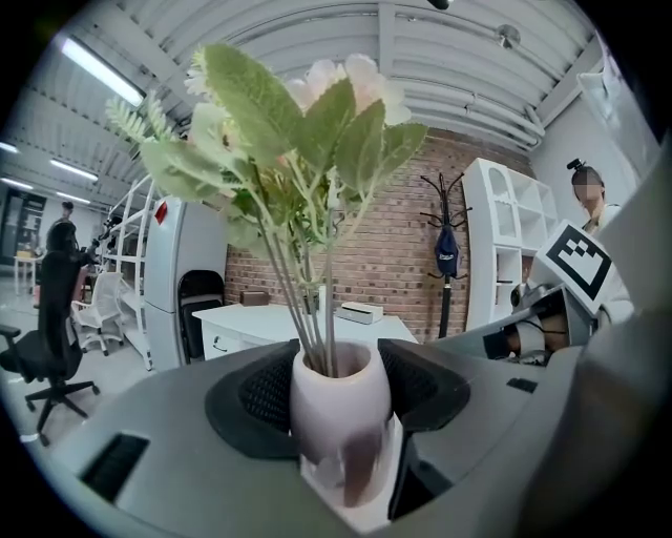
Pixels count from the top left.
Q: Depth to point (478, 260), please. (in inches) A rough figure will do.
A: 38 inches
Q: What depth does the camera see point (342, 257) at (inches)? A rough figure will do.
A: 49 inches
Q: What is the depth value of point (380, 275) (inches)? A rough figure will do.
A: 47 inches
Q: Estimate depth: point (432, 139). (in inches) A rough figure will do.
A: 47 inches
Q: Depth reading at point (257, 343) (inches)? A rough figure will do.
A: 27 inches
